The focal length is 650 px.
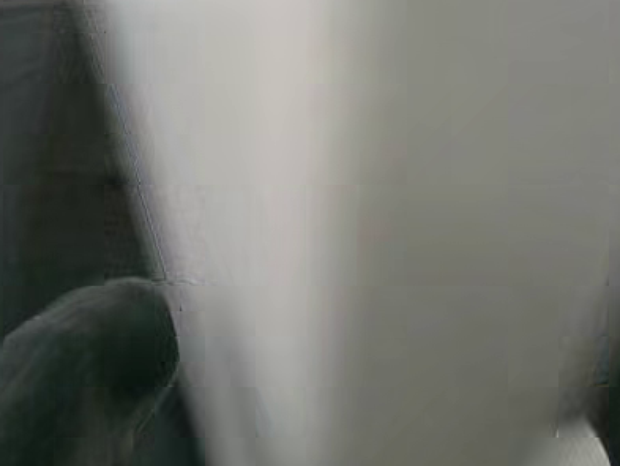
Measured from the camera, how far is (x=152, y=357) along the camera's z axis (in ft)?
0.281

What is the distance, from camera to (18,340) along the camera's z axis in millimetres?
69

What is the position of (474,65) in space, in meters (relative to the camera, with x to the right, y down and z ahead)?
(0.012, -0.012, 0.045)

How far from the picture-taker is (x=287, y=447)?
7.4 cm

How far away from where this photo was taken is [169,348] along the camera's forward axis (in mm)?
92

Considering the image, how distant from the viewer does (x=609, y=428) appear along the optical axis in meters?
0.080

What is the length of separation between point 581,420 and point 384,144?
0.056 m

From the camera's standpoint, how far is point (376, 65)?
0.147ft

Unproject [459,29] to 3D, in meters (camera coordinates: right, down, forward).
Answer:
(0.010, -0.014, 0.043)

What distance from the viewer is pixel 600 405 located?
0.081m

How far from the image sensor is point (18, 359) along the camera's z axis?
2.60 inches

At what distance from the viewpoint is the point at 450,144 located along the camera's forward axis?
49 mm

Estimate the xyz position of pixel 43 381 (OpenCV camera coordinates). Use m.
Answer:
(-0.027, 0.015, 0.065)

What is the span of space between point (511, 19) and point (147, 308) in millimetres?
60
